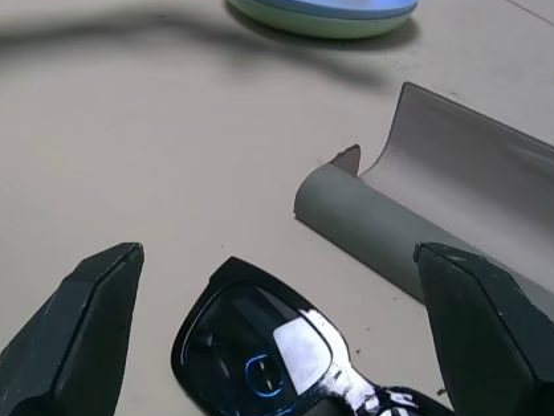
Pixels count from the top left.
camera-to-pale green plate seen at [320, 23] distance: 44 centimetres
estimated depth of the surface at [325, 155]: 32 centimetres
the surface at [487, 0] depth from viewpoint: 64 centimetres
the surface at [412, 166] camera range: 31 centimetres
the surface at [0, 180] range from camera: 24 centimetres
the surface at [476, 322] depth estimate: 10 centimetres
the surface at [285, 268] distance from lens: 24 centimetres
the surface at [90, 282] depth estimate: 10 centimetres
